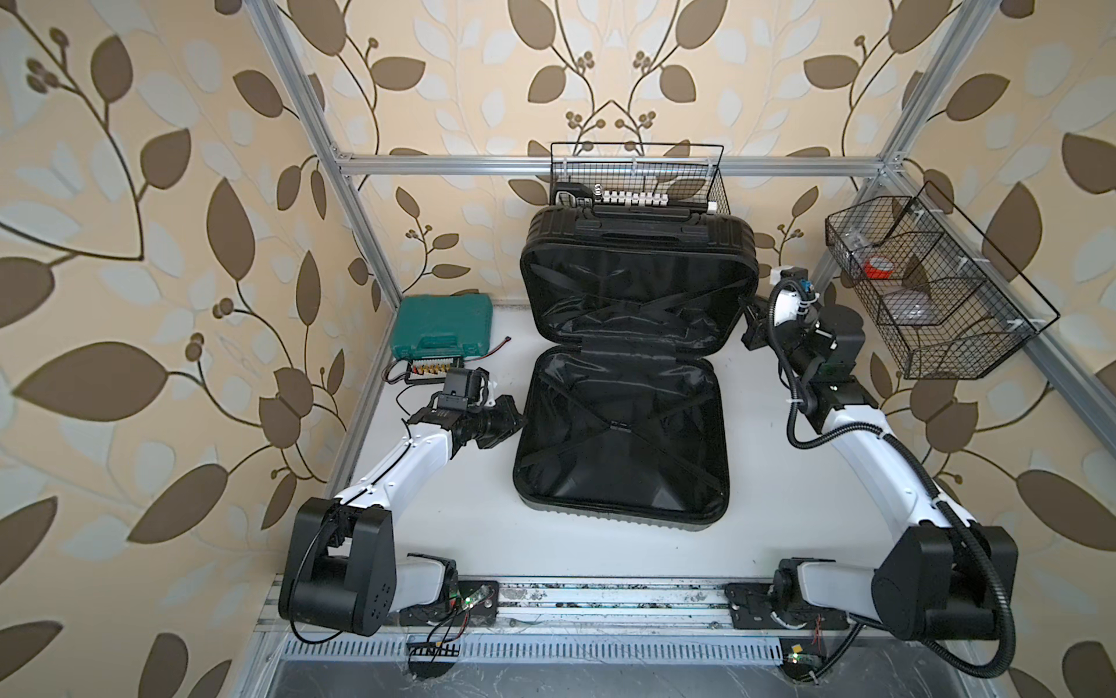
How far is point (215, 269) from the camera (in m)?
0.661
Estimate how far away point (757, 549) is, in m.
0.823
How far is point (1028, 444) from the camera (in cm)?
65.8
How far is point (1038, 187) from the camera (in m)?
0.648
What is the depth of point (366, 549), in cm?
42.6
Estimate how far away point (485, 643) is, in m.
0.724
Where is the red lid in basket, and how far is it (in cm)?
(880, 268), 82.7 cm
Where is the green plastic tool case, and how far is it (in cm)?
(425, 326), 113.3 cm
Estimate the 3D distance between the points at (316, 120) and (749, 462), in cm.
115.6
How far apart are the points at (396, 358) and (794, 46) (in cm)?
108.5
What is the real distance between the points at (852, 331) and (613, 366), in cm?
52.8
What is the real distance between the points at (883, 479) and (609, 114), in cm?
78.7
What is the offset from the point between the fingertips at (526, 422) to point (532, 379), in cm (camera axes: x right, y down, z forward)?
0.5, -8.3, 6.8
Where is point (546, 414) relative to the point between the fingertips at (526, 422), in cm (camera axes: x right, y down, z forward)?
3.4, 0.2, 11.6
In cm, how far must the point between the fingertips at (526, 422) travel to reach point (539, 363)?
16.1
